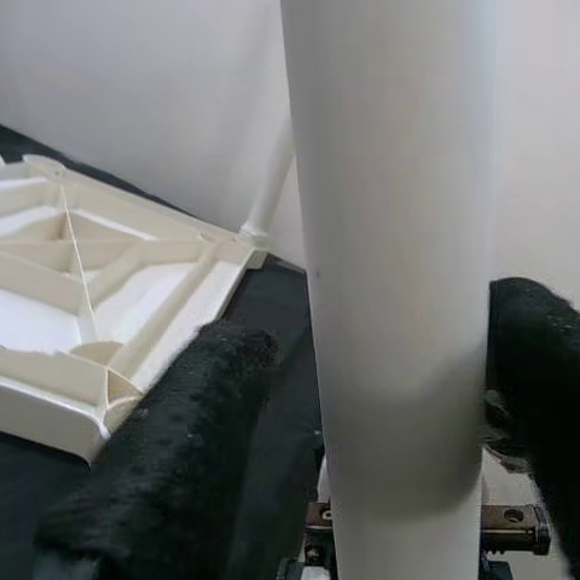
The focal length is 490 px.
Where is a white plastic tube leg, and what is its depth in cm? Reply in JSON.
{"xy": [392, 77], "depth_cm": 6.6}
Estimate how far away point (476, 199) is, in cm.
7.5
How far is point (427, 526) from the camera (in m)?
0.091
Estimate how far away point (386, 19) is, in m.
0.064
